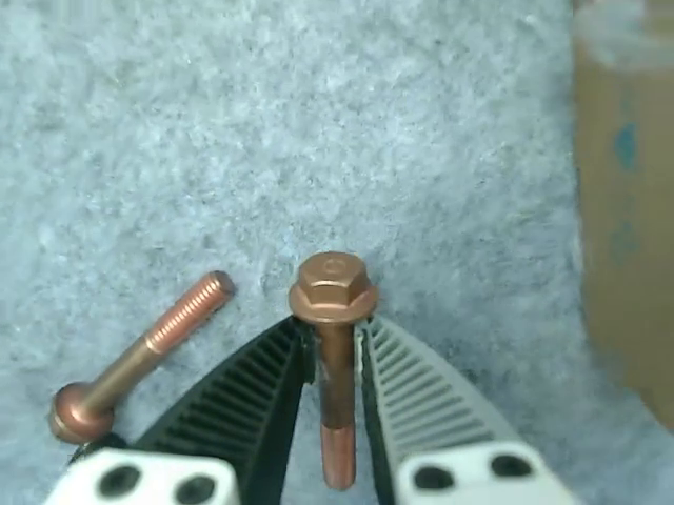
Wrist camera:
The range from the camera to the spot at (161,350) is fourteen centimetres.
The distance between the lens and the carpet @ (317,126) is thirteen centimetres.
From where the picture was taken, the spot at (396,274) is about fourteen centimetres away.
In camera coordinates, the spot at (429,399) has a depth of nine centimetres.
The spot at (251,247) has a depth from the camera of fourteen centimetres.
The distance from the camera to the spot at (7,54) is twelve centimetres.
